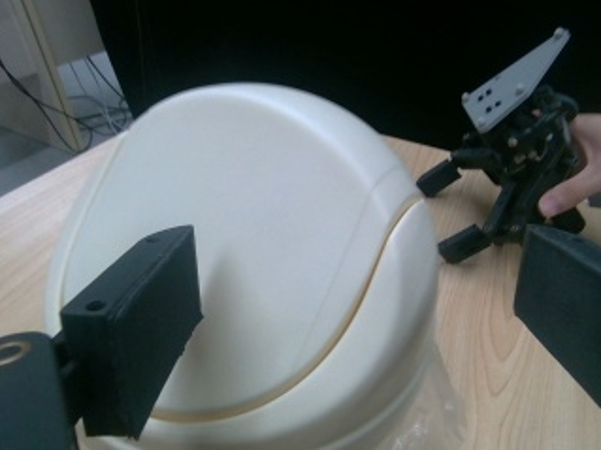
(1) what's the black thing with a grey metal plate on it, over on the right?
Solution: it looks like a hand-held robotic gripper with two black fingers.
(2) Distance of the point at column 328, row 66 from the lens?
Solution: The camera sees the point at column 328, row 66 at a depth of 36.1 inches.
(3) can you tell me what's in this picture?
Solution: a big white rounded bin with a lid is on a wood-grain surface between dark gripper fingers, with a person's hand holding a black device on the right.
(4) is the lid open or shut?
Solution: the lid looks shut.
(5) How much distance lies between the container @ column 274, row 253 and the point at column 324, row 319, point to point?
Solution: The direct distance between the container @ column 274, row 253 and the point at column 324, row 319 works out to 0.9 inches.
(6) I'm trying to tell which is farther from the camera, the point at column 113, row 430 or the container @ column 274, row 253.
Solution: Of the point at column 113, row 430 and the container @ column 274, row 253, the more distant from the viewpoint is the container @ column 274, row 253.
